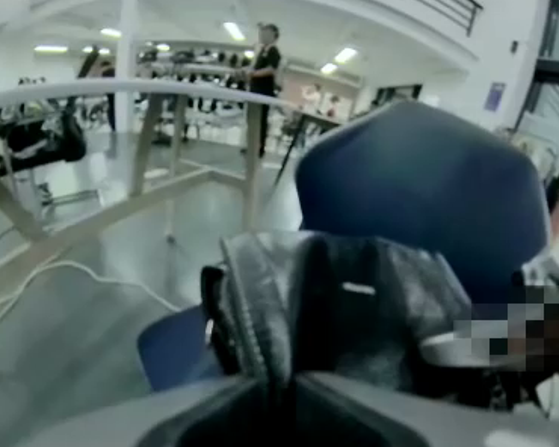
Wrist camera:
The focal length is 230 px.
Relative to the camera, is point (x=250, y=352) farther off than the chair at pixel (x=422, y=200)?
no
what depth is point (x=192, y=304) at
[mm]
842 millimetres
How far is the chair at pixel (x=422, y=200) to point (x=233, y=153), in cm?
321.3 centimetres
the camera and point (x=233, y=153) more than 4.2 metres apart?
no
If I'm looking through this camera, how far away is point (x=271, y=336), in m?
0.099 metres
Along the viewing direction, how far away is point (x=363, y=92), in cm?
511.2 centimetres
